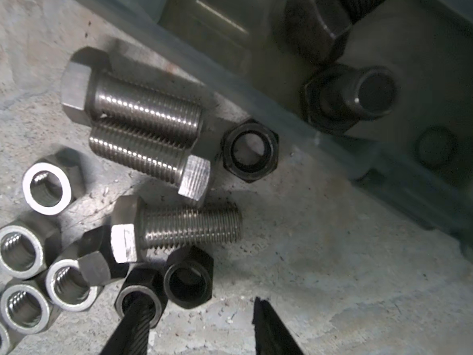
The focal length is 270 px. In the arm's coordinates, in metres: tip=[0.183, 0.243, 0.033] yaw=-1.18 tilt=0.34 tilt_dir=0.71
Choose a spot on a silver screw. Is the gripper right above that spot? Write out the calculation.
Silver screw: pixel (143, 228)
Going straight down, the gripper lands at: (198, 285)
Gap right in the picture ~ -0.020 m
Gap up in the picture ~ 0.025 m
Picture right, in the arm's axes = (cos(yaw), sin(yaw)) = (cos(-1.18), sin(-1.18)) = (0.381, -0.925)
Picture up, in the arm's axes = (-sin(yaw), cos(yaw)) = (0.925, 0.381)
Move = gap right * picture right + gap up * picture up = -0.020 * (0.381, -0.925) + 0.025 * (0.925, 0.381) = (0.016, 0.028) m
Goal = tip + move = (0.183, 0.243) + (0.016, 0.028) = (0.199, 0.271) m
Distance to move = sqrt(0.016**2 + 0.028**2) = 0.032 m
Lined up (within 0.02 m)? 0.032 >= 0.02, so no
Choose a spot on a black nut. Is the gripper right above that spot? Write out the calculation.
Black nut: pixel (189, 262)
Going straight down, the gripper lands at: (198, 285)
Gap right in the picture ~ -0.003 m
Gap up in the picture ~ 0.010 m
Picture right, in the arm's axes = (cos(yaw), sin(yaw)) = (cos(-1.18), sin(-1.18)) = (0.381, -0.925)
Picture up, in the arm's axes = (-sin(yaw), cos(yaw)) = (0.925, 0.381)
Move = gap right * picture right + gap up * picture up = -0.003 * (0.381, -0.925) + 0.010 * (0.925, 0.381) = (0.008, 0.007) m
Goal = tip + move = (0.183, 0.243) + (0.008, 0.007) = (0.191, 0.250) m
Distance to move = sqrt(0.008**2 + 0.007**2) = 0.011 m
Lined up (within 0.02 m)? 0.011 < 0.02, so yes
